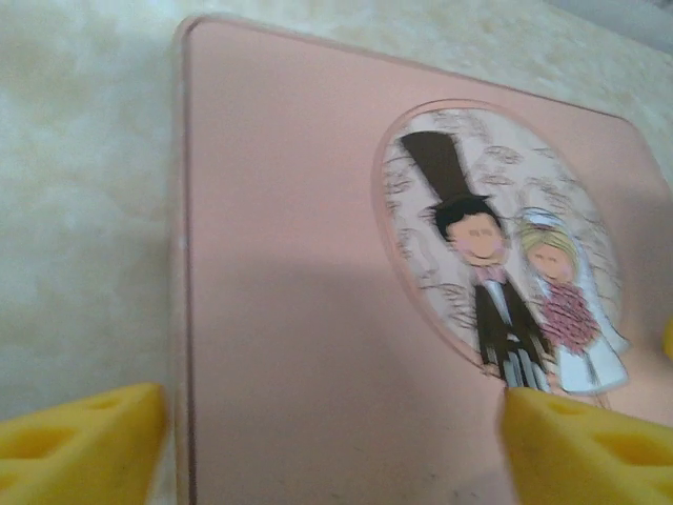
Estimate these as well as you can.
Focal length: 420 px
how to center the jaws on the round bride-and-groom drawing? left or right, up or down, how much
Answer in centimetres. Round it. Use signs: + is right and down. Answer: [6, -1]
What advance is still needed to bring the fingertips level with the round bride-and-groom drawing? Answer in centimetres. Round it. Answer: 7
